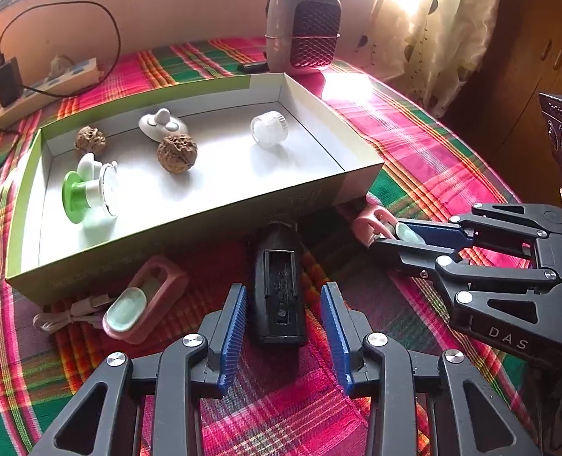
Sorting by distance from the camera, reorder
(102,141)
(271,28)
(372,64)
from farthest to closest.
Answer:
1. (372,64)
2. (271,28)
3. (102,141)

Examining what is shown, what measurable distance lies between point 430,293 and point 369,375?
0.11 m

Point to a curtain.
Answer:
[449,21]

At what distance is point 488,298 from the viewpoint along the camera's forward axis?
0.08 meters

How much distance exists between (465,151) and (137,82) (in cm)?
45.5

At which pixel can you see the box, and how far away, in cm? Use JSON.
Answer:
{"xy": [182, 228], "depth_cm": 11.6}

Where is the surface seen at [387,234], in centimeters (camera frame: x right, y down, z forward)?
(6.3, 0.4, 14.7)

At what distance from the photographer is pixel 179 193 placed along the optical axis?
0.538ft

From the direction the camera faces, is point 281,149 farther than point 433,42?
No

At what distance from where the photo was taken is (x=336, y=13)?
0.26 metres

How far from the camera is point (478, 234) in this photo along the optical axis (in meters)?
0.13

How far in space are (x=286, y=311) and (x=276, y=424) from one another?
0.06 metres

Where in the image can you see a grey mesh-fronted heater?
(303, 27)

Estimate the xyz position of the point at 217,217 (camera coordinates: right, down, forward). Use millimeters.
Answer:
(-30, -5, 123)

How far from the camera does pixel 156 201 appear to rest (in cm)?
15.7

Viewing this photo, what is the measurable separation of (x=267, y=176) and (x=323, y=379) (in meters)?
0.14

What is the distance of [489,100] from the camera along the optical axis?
0.60 metres

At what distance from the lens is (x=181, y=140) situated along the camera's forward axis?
0.528ft

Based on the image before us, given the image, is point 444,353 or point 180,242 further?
point 180,242

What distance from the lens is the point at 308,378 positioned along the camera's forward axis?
0.11 m
